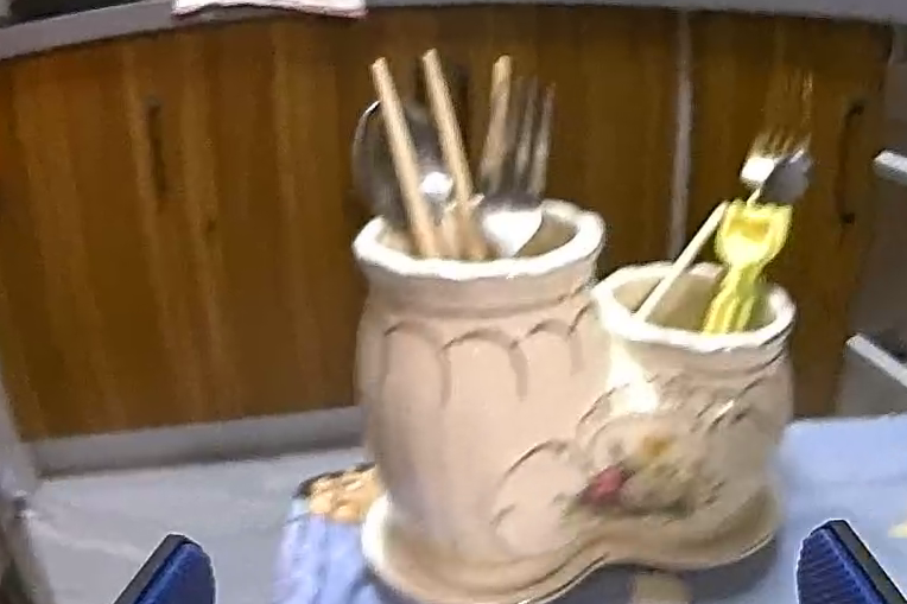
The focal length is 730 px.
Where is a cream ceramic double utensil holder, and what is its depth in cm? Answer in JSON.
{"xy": [551, 437], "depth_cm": 24.0}
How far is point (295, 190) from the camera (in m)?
1.06
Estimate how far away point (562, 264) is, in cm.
22.5
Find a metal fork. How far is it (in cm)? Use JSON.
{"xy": [518, 179], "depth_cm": 26.9}
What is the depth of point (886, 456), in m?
0.37
